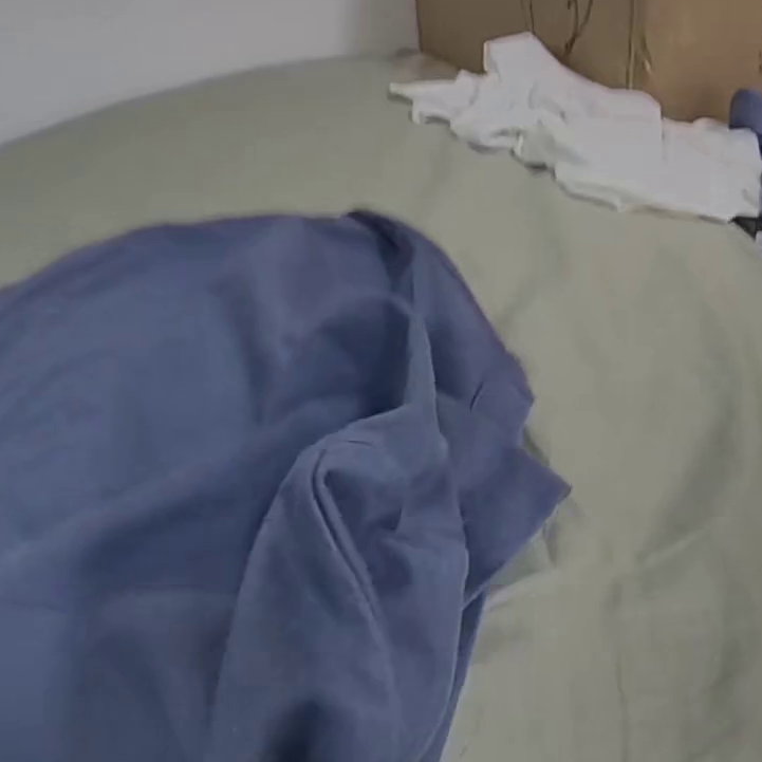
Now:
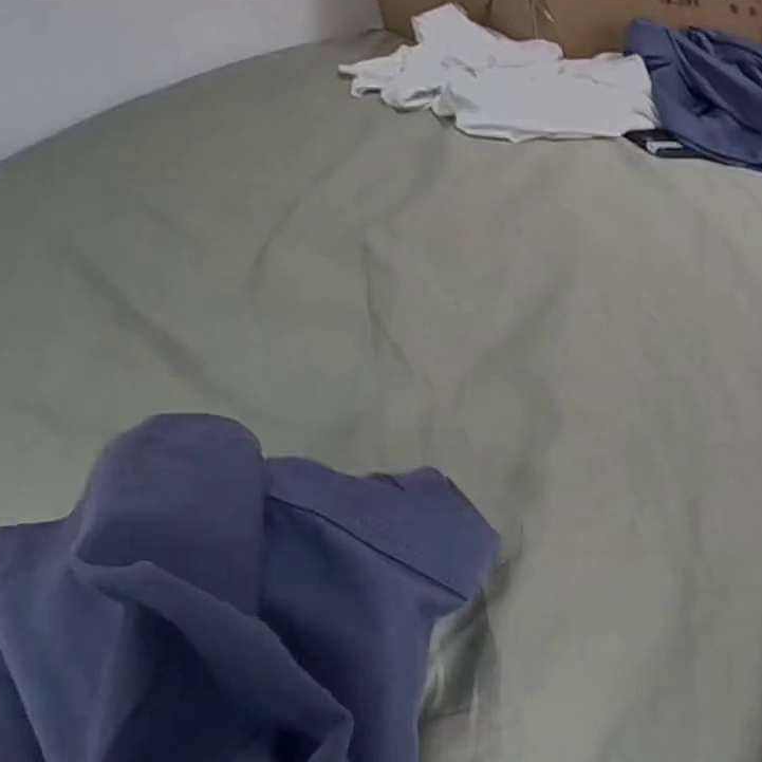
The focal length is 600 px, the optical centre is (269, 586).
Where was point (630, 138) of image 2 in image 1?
[740, 226]
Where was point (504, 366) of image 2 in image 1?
[689, 533]
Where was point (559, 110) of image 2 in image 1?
[667, 179]
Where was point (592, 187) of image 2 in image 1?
[712, 282]
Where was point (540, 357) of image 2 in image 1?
[723, 525]
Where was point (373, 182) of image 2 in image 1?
[475, 237]
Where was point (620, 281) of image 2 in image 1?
out of view
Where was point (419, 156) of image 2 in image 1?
[520, 211]
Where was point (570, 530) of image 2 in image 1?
out of view
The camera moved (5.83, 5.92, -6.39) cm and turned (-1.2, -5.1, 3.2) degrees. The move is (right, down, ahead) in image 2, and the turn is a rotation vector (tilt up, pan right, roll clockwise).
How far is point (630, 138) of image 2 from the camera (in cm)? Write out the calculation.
In image 1: (740, 226)
Lens distortion: too large to triangulate
Depth ≈ 30.1 cm
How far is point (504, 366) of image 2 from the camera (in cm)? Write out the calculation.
In image 1: (689, 533)
Lens distortion: too large to triangulate
Depth ≈ 21.8 cm
